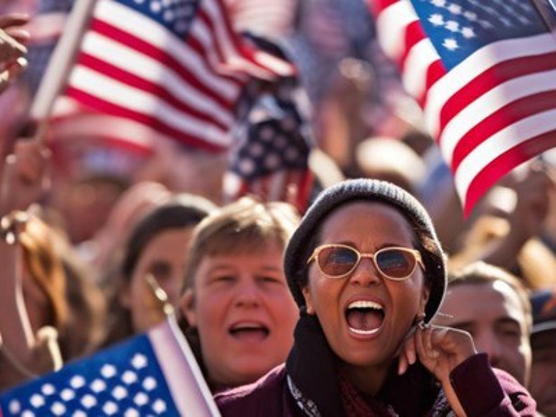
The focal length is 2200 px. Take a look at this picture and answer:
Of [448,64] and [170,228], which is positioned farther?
[170,228]

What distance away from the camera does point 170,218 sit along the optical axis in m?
8.15

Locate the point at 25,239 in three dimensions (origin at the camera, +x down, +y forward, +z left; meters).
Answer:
(0.11, 7.89, 0.90)

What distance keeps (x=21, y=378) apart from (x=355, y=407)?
6.11 feet

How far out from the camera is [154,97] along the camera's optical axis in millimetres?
8995

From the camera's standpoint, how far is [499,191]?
9.93 metres

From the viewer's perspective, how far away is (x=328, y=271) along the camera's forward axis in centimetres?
542

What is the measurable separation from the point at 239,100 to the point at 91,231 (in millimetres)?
2540

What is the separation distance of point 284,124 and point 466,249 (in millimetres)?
942

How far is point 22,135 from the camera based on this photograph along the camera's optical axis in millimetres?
8395

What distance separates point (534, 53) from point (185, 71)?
9.88 ft

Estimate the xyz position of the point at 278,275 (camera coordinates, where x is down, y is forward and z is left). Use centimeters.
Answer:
(21, 673, 0)

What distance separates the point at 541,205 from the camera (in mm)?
8256

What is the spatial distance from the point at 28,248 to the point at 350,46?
7.13 metres

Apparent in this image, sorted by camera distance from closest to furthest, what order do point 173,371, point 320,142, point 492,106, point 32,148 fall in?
point 173,371
point 492,106
point 32,148
point 320,142

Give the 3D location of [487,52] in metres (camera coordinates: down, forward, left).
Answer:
(-0.45, 6.36, -0.61)

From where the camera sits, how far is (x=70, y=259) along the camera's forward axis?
8.89 m

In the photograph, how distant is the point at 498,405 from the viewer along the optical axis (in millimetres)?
5163

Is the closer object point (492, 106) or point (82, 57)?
point (492, 106)

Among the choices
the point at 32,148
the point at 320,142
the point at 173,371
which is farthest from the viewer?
the point at 320,142

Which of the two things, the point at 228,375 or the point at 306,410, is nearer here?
the point at 306,410

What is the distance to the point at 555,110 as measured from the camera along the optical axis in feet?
20.3

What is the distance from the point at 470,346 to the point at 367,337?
25 centimetres
